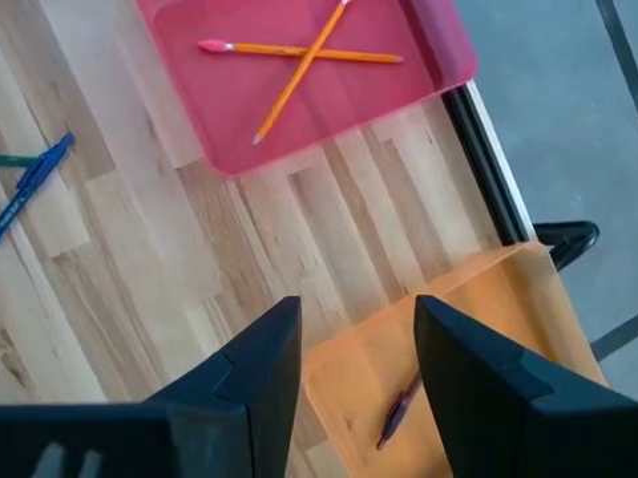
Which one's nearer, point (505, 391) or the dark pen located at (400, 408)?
point (505, 391)
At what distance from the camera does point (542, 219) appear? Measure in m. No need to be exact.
1.46m
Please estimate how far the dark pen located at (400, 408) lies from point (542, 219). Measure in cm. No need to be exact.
126cm
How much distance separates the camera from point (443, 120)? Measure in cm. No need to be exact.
45cm
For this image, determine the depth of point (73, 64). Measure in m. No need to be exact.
0.37m
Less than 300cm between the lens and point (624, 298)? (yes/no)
yes
